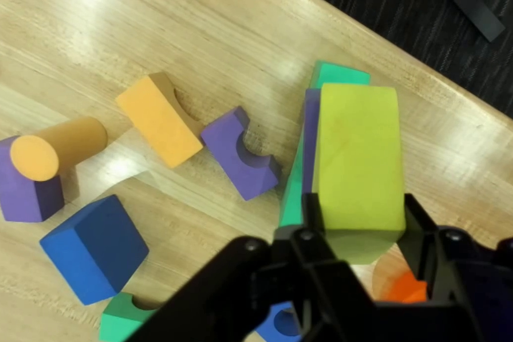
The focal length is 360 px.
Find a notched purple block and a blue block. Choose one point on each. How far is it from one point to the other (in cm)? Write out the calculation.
Notched purple block: pixel (241, 163), depth ≈ 32.3 cm
Blue block: pixel (95, 252), depth ≈ 32.3 cm
Gap across the image ≈ 15.2 cm
Depth gap = 32.3 - 32.3 = 0.0 cm
Straight-line distance = sqrt(gap across the image^2 + depth gap^2) = sqrt(15.2^2 + 0.0^2) = 15.2 cm
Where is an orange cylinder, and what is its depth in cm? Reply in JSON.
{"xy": [35, 158], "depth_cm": 28.6}
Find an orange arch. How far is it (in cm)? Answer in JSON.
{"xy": [159, 121], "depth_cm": 31.2}
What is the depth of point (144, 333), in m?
0.08
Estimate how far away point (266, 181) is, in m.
0.33
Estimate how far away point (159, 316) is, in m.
0.09
